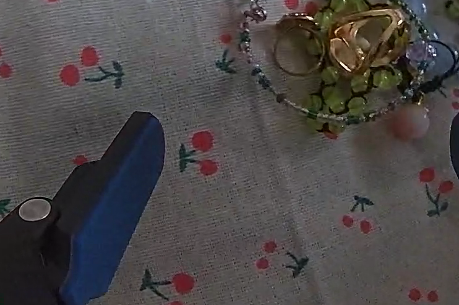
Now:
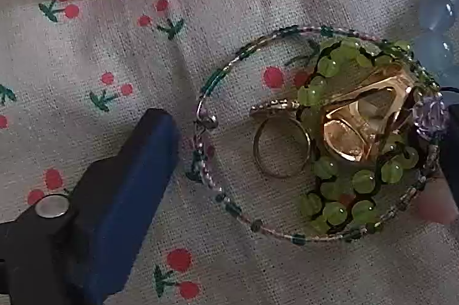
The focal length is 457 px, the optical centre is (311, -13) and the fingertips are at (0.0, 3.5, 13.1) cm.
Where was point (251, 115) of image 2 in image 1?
[277, 24]
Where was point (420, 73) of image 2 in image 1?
[408, 12]
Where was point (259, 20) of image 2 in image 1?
out of view
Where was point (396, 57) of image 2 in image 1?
[391, 3]
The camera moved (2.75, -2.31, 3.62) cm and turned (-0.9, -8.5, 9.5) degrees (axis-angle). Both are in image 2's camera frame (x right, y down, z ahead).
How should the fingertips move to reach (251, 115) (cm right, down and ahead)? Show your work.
Same point in image 1: (277, 24)
Lens distortion: small
Without the rotation = (277, 24) rotated by (0.9, 8.5, -9.5) degrees = (351, 16)
Disparity in x = 351 - 251 = 100 px
Pixels from centre = 351 - 311 = 40 px
Depth = (focal length × move right - pixels from centre × move ahead) / disparity = (457 × 2.75 - 40 × 3.62) / 100 = (1256.75 - 144.8) / 100 = 1111.95 / 100 = 11.1 cm
Right of the camera ≈ -1.5 cm
Down from the camera ≈ 3.3 cm
From the fingertips = (right, down, depth) - fingertips = (-1.5, 3.3, 11.1) - (0.0, 3.5, 13.1) = (-1.5, -0.2, -2.0) cm
Between the fingers? yes
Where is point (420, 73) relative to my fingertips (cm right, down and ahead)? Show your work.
Same point in image 1: (408, 12)
Lens distortion: small
Without the rotation = (408, 12) rotated by (0.9, 8.5, -9.5) degrees = (484, -17)
Disparity in y = -17 - 73 = -90 px
Pixels from centre = -17 - (-13) = -4 px
Depth = (focal length × move down - pixels from centre × move ahead) / disparity = (457 × (-2.31) - (-4) × 3.62) / (-90) = (-1055.67 - (-14.48)) / (-90) = -1041.19 / (-90) = 11.6 cm
Right of the camera = (x - centre x) × depth / focal length = (420 - 311) × 11.6 / 457 = 2.8 cm
Down from the camera = (y - centre y) × depth / focal length = (73 - (-13)) × 11.6 / 457 = 2.2 cm
From the fingertips = (right, down, depth) - fingertips = (2.8, 2.2, 11.6) - (0.0, 3.5, 13.1) = (2.8, -1.3, -1.5) cm
Between the fingers? maybe
